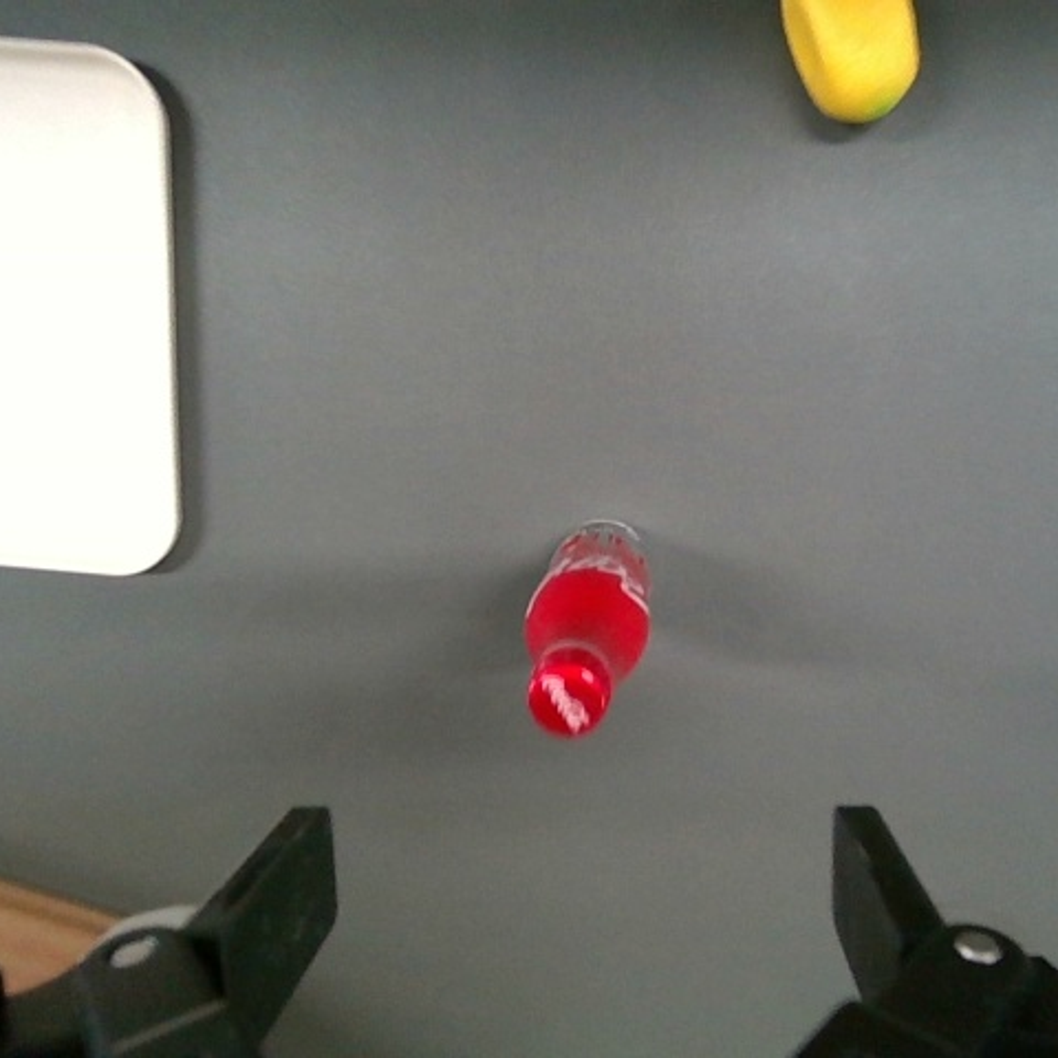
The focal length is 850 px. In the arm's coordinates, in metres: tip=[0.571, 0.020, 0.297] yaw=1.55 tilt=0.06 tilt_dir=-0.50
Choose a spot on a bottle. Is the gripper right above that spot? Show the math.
Bottle: at (589, 618)
Where the gripper would land: (618, 577)
Gap right in the image ≈ -0.009 m
Gap up in the image ≈ -0.006 m
Image right, in the arm's axes = (cos(yaw), sin(yaw)) = (cos(1.55), sin(1.55)) = (0.021, 1.000)
Image up, in the arm's axes = (-sin(yaw), cos(yaw)) = (-1.000, 0.021)
Move = gap right × image right + gap up × image up = -0.009 × (0.021, 1.000) + (-0.006) × (-1.000, 0.021) = (0.006, -0.009) m
Goal = tip + move = (0.571, 0.020) + (0.006, -0.009) = (0.577, 0.011) m
Length of the move = √(0.006² + (-0.009)²) = 0.011 m
Lined up (within 0.02 m)? 0.011 < 0.02, so yes
